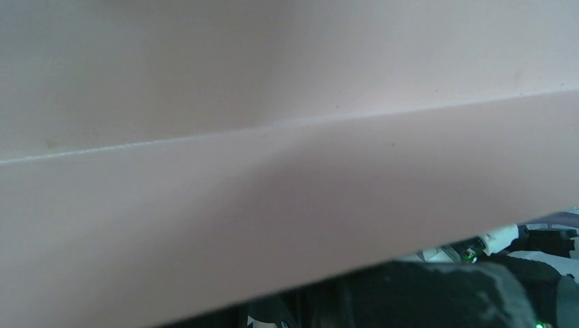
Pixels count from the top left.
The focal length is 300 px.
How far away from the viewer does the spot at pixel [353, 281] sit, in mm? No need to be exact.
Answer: Approximately 32 mm.
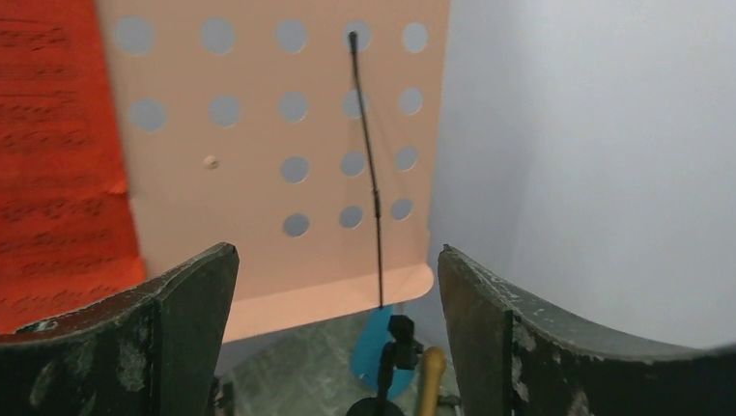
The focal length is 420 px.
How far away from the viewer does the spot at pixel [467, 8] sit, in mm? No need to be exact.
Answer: Approximately 707 mm.
